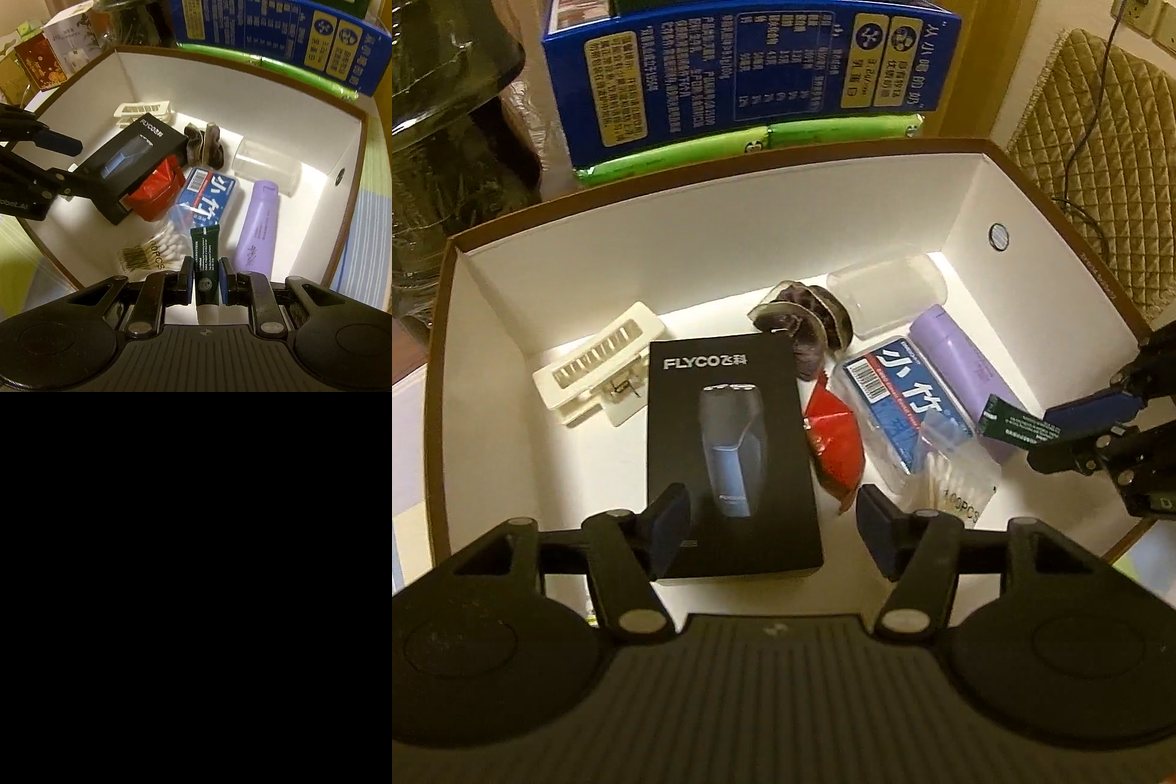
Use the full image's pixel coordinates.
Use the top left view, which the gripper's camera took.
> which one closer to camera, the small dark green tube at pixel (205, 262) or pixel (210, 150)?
the small dark green tube at pixel (205, 262)
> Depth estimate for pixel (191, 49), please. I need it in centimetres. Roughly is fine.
approx. 27 cm
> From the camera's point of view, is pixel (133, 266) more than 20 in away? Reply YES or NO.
NO
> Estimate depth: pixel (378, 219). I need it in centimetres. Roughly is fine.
approx. 22 cm
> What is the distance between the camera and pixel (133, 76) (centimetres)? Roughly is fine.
approx. 30 cm
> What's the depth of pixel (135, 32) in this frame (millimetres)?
approx. 269 mm
